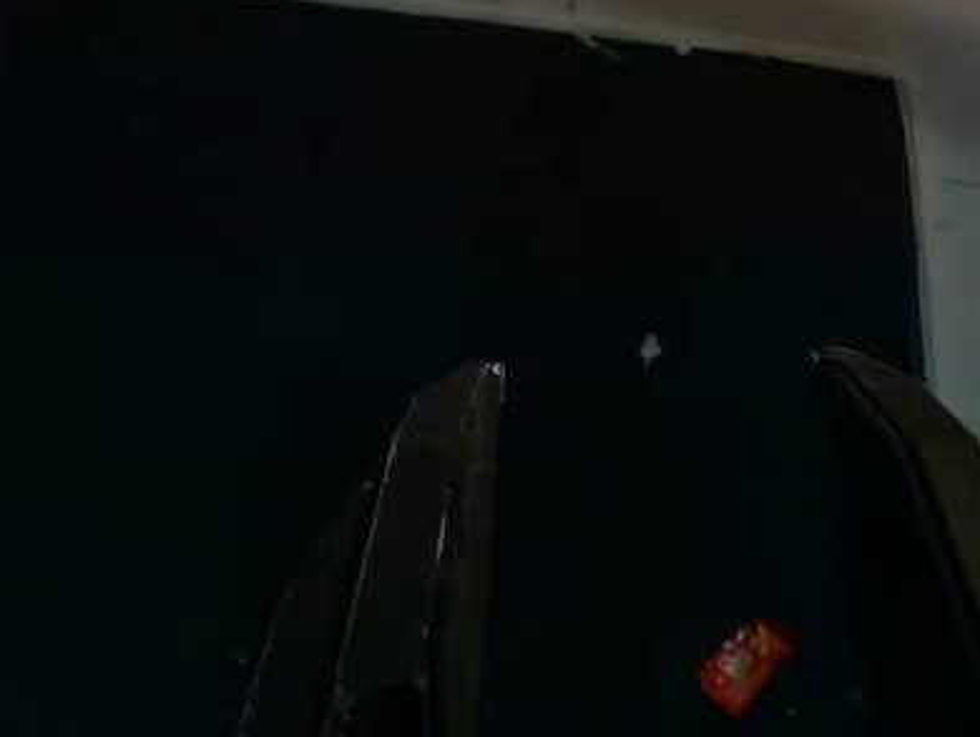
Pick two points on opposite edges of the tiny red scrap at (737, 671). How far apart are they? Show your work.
Actual size ≈ 7.1 cm
Edge pixels: (712, 701), (777, 627)
Size in pixels = sqrt((777 - 712)^2 + (701 - 627)^2) = 98 px
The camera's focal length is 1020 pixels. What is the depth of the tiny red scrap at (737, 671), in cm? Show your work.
Depth = focal length * actual size / size in pixels = 1020 * 7.1 / 98 = 73.9 cm
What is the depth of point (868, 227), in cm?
95.4
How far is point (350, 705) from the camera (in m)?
0.065
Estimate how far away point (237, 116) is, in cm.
96.3
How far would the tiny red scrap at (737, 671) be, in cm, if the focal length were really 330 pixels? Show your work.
Depth = focal length * actual size / size in pixels = 330 * 7.1 / 98 = 23.9 cm
